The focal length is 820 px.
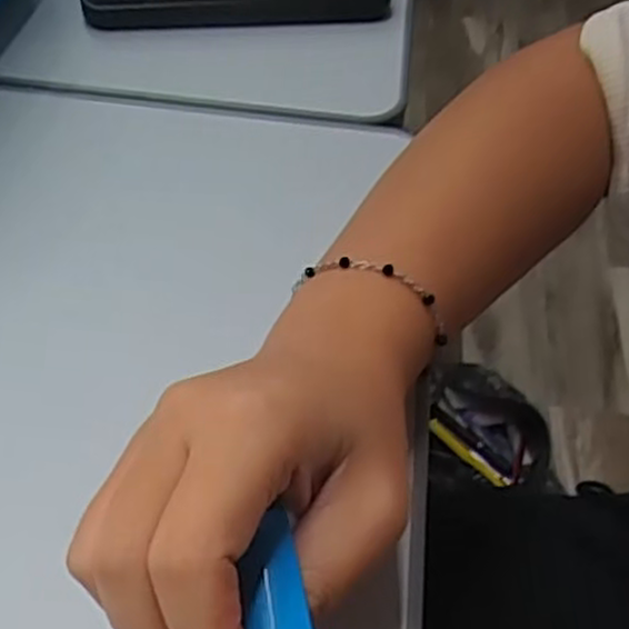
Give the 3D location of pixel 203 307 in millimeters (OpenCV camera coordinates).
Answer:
(-68, -5, 497)

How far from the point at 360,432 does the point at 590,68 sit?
22.1 cm

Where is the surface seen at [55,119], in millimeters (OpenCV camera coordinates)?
(-133, -100, 405)

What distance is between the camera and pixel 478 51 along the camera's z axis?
4.772 feet

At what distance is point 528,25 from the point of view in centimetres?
152.9

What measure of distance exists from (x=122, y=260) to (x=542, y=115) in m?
0.24

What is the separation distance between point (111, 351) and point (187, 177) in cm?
13.3

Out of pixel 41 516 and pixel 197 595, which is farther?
pixel 41 516

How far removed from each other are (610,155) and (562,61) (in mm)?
45

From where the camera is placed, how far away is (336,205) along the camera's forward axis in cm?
45.3

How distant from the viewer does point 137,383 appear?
51.5 centimetres

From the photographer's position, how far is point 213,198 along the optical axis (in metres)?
0.44

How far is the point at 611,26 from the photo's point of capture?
1.187 ft

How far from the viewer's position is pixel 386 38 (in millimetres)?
470

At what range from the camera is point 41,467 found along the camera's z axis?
0.52 meters

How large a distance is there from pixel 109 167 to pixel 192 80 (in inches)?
2.98

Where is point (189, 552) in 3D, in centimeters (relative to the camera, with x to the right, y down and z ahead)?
(-2.7, 5.2, 17.5)

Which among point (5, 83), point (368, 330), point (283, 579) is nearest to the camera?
point (283, 579)

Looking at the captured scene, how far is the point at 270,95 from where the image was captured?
1.566ft

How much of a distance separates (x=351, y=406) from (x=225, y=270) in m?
0.27

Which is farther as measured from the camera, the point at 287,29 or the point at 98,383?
the point at 98,383

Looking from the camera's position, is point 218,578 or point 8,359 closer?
point 218,578

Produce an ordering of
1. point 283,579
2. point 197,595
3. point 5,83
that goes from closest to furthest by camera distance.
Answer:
point 197,595 → point 283,579 → point 5,83
